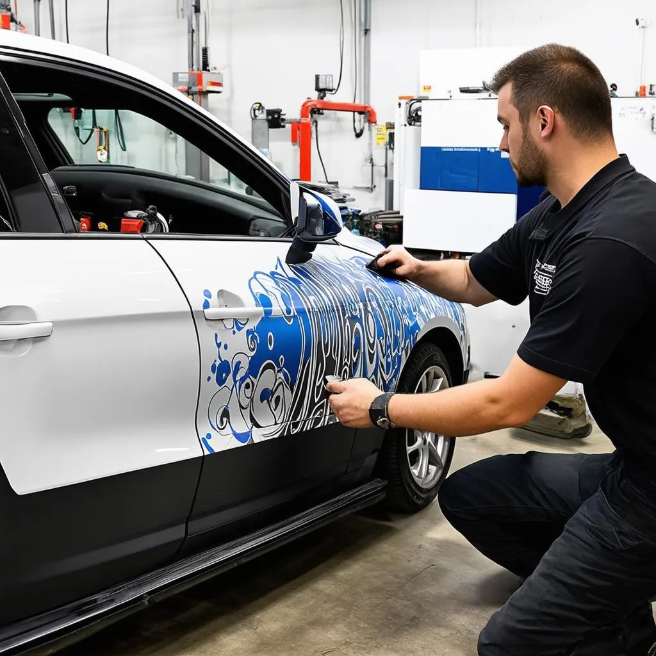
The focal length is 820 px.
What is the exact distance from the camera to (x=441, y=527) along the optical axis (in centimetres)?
298

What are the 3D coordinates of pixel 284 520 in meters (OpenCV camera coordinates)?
(-0.12, 0.54, 2.31)

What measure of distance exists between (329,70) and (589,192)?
6.71m

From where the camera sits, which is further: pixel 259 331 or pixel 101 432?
pixel 259 331

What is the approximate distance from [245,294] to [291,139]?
249 inches

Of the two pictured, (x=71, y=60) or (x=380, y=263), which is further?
(x=380, y=263)

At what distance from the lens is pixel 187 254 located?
196cm

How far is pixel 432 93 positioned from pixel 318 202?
16.5 feet

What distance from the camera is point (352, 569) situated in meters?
2.65

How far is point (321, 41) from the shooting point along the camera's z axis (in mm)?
8133

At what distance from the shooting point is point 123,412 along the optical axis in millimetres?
1752

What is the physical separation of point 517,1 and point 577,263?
20.4 feet

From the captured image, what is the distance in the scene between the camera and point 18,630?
1646 millimetres

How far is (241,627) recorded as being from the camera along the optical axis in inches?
89.6

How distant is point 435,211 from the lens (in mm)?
6496

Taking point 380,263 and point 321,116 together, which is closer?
point 380,263

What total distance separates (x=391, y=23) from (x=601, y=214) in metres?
6.65

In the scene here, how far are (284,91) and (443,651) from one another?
23.2 ft

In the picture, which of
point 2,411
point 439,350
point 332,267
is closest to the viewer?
point 2,411

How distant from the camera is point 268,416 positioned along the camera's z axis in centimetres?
212

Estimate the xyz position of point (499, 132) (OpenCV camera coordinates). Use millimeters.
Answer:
(1270, -1450, 6070)

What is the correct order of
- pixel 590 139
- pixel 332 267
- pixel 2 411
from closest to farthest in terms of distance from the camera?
pixel 2 411, pixel 590 139, pixel 332 267

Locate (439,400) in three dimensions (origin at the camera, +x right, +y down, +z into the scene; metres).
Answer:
(0.26, 0.17, 1.91)
